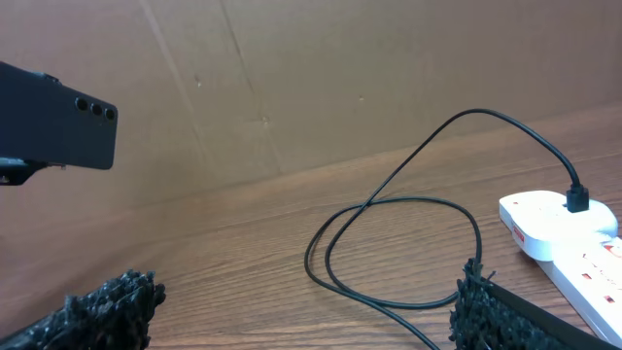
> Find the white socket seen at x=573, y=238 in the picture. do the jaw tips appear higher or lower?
In the picture, the jaw tips appear lower than the white socket seen at x=573, y=238.
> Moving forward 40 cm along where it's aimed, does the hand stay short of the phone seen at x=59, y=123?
no
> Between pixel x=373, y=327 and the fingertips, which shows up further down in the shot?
In the shot, pixel x=373, y=327 appears further down.
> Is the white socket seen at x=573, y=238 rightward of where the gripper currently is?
yes
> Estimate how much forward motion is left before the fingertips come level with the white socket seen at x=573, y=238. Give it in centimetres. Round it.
Around 14 cm forward.
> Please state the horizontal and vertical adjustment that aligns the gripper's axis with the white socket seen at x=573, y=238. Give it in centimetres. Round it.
You'd move 22 cm right and 8 cm down.
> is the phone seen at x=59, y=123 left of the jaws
yes
